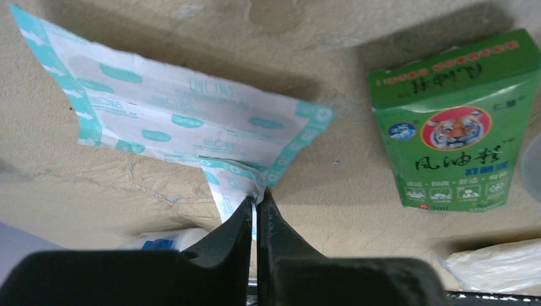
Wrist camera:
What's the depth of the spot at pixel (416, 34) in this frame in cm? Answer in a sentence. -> The spot at pixel (416, 34) lies at roughly 6.8 cm from the camera.
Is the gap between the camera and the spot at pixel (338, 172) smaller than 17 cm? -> yep
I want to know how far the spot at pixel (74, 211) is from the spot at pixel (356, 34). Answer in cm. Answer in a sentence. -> As the crow flies, the spot at pixel (74, 211) to the spot at pixel (356, 34) is 22.1 cm.
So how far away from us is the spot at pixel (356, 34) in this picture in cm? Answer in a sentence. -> Measured from the camera, the spot at pixel (356, 34) is 7.0 cm away.
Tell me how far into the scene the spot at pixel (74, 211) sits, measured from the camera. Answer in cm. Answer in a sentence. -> Relative to the camera, the spot at pixel (74, 211) sits at a depth of 19.7 cm.
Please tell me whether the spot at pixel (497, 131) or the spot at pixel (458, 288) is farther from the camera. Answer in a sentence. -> For the spot at pixel (497, 131) versus the spot at pixel (458, 288), the deeper object is the spot at pixel (458, 288).
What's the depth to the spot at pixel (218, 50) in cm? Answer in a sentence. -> The z-distance from the camera to the spot at pixel (218, 50) is 7.8 cm.
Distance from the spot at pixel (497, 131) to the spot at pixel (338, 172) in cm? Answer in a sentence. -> The direct distance between the spot at pixel (338, 172) and the spot at pixel (497, 131) works out to 6.3 cm.
